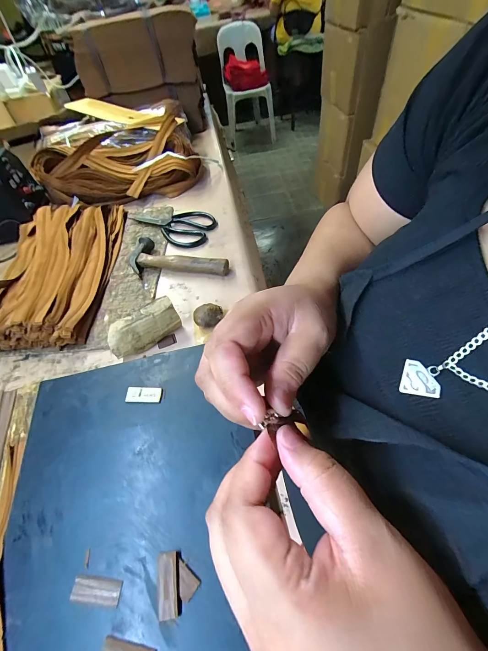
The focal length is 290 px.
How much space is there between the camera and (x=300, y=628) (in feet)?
0.331

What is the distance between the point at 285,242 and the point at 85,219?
1.269 m

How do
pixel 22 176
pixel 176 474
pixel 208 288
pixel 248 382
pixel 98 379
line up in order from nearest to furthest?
pixel 248 382
pixel 176 474
pixel 98 379
pixel 208 288
pixel 22 176

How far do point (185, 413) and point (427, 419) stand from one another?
0.293 m

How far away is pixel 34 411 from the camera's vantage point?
1.332 feet

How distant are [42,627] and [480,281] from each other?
456mm

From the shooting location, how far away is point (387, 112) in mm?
1231

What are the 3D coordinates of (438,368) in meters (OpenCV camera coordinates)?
(0.109, 0.024, 0.163)

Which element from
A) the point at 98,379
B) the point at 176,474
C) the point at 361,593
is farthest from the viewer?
the point at 98,379

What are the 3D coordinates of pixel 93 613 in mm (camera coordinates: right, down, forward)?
(-143, 273, 275)

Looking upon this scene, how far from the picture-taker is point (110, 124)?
732 millimetres

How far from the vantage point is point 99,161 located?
72.1cm

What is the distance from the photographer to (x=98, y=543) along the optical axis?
0.307m

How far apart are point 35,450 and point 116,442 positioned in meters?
0.107

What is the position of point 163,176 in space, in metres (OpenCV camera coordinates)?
(-0.195, -0.359, 0.698)

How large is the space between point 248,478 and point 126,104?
3.493 ft

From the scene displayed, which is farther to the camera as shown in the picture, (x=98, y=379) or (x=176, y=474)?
(x=98, y=379)

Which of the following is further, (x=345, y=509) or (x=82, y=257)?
(x=82, y=257)

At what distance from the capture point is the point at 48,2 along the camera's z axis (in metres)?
0.937

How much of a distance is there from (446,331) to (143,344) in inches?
15.71

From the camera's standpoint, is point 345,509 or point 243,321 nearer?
point 345,509

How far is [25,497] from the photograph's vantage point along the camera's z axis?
0.338 m

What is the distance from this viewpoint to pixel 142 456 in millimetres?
355
